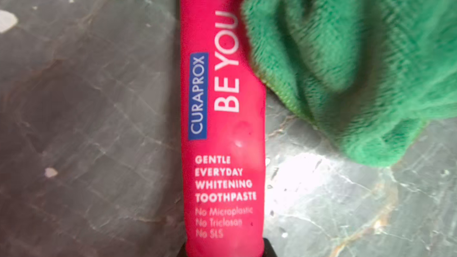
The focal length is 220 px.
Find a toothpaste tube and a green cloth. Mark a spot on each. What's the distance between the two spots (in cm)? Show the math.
Toothpaste tube: at (223, 92), depth ≈ 7.9 cm
Green cloth: at (391, 28), depth ≈ 6.5 cm
Gap in the image plane ≈ 5.3 cm
Depth gap = 7.9 - 6.5 = 1.4 cm
Distance = √(gap in the image plane² + depth gap²) = √(5.3² + 1.4²) = 5.5 cm
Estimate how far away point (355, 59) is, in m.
0.07
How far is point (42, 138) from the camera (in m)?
0.09
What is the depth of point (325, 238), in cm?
10.9
